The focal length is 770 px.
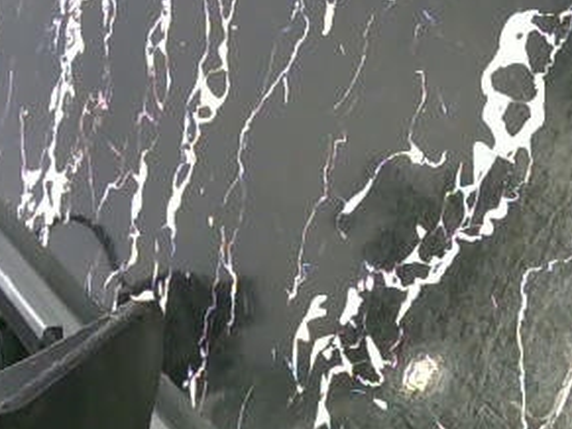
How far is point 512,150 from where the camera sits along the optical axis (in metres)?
0.224

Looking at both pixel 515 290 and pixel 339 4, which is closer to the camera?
pixel 515 290

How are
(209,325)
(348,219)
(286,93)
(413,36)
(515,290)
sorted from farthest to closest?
(209,325) > (286,93) > (348,219) > (413,36) > (515,290)

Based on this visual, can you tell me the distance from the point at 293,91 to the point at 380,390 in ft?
0.390

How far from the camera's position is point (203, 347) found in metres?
0.346

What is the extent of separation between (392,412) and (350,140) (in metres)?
0.096

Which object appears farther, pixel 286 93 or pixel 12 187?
pixel 12 187

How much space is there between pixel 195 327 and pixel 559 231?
18.9cm

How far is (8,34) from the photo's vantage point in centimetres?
52.4

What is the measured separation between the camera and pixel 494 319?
22.7 centimetres

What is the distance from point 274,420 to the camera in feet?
1.011

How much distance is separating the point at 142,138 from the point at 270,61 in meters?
0.103

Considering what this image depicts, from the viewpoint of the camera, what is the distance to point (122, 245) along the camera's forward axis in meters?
0.405

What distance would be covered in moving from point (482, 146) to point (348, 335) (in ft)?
0.284

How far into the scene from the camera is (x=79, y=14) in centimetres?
44.7

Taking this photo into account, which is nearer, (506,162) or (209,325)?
(506,162)

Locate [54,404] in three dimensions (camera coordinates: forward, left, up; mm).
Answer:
(106, 30, -25)

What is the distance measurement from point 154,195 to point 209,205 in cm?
4.7

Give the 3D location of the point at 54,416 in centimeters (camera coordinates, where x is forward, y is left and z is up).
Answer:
(10.6, 3.0, -2.7)

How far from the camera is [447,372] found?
241 millimetres

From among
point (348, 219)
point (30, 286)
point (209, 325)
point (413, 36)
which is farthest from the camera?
point (30, 286)

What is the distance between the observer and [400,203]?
258 millimetres

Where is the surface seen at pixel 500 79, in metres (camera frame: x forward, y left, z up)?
(0.227, -0.065, 0.041)
